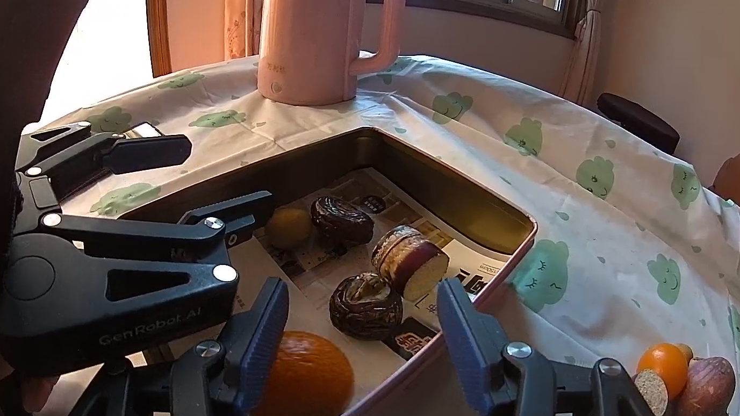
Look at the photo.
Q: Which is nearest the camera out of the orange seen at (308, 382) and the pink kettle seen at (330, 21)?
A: The orange, by the look of it.
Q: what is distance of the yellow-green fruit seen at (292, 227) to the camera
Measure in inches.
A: Roughly 7.4 inches from the viewpoint.
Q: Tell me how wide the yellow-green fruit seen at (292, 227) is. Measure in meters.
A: Just about 0.029 meters.
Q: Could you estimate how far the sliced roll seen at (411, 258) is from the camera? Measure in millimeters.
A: That's 164 millimeters.
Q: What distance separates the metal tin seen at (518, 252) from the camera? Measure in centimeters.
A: Roughly 15.2 centimeters.
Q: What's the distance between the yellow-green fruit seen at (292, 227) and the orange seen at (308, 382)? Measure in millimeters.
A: Somewhere around 100 millimeters.
